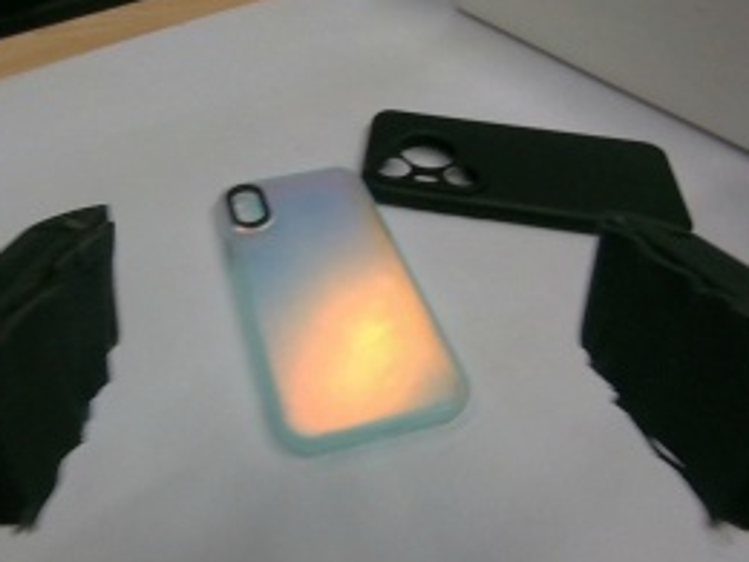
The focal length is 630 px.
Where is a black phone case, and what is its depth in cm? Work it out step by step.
Location: (543, 177)
Endpoints: (367, 155), (682, 196)
Span in the image = sqrt((682 - 367)^2 + (196 - 155)^2) = 318 px
Physical span ≈ 16.2 cm
Distance from the camera = focal length * physical span / span in the image = 630 * 16.2 / 318 = 32.1 cm
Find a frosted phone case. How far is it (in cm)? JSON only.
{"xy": [358, 376], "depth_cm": 24.8}
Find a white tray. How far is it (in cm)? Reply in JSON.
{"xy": [724, 7], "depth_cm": 33.4}
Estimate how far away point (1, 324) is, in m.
0.07
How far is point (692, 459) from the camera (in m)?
0.08
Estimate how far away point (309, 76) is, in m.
0.42
